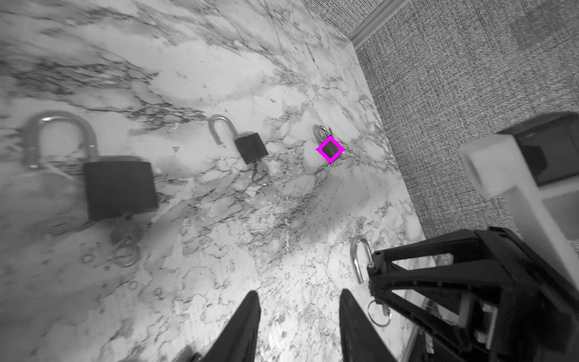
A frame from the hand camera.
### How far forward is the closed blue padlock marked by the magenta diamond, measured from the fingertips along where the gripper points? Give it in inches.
roughly 10.7 in

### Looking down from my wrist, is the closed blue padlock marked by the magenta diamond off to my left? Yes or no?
no

